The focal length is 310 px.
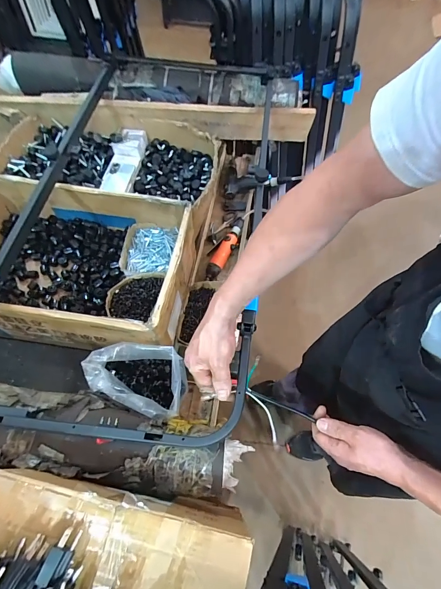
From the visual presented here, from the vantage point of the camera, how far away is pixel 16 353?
0.765 m

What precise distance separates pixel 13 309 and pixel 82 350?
192 mm

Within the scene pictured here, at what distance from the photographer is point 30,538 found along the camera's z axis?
1.191 ft

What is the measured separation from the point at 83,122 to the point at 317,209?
95.2 centimetres

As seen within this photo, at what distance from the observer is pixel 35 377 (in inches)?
29.04

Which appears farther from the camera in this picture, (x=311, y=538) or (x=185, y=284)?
(x=311, y=538)

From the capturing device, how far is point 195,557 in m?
0.354

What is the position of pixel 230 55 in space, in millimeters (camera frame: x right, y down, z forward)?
(37, -782, 1069)

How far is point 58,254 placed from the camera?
0.865 meters

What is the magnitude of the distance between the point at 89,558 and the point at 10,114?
1187mm

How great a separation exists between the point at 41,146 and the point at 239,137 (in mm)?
635

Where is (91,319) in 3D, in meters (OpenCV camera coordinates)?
(-0.238, 0.049, 0.596)

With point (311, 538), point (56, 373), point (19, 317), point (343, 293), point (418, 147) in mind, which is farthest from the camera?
point (343, 293)

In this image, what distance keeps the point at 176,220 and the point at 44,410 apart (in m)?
0.527

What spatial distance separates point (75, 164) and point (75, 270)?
38.8cm

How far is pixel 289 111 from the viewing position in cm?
97.8

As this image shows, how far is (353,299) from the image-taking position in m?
1.753

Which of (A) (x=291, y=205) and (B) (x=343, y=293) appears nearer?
(A) (x=291, y=205)

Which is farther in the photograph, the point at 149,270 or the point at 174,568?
the point at 149,270

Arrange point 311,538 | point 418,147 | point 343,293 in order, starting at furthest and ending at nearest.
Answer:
point 343,293 > point 311,538 > point 418,147

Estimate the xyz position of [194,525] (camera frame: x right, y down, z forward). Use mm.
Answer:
(-30, 281, 368)

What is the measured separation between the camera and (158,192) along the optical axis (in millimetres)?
954

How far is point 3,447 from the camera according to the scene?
47.8 cm
